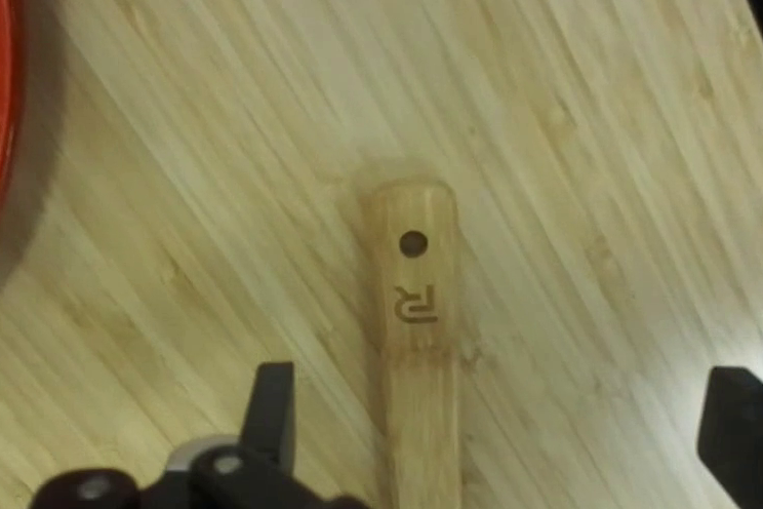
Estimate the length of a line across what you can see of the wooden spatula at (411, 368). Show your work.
Real size ≈ 2.2 cm
Edges: (382, 371), (455, 365)
Apparent size = sqrt((455 - 382)^2 + (371 - 365)^2) = 73 px
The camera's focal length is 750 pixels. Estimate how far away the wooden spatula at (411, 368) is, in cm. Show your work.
Distance from the camera = focal length * real size / apparent size = 750 * 2.2 / 73 = 22.6 cm
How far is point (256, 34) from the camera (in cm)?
20.2
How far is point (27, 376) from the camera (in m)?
0.244
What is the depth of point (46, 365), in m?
0.242
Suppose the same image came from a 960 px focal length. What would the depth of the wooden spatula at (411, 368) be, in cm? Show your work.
Distance from the camera = focal length * real size / apparent size = 960 * 2.2 / 73 = 28.9 cm
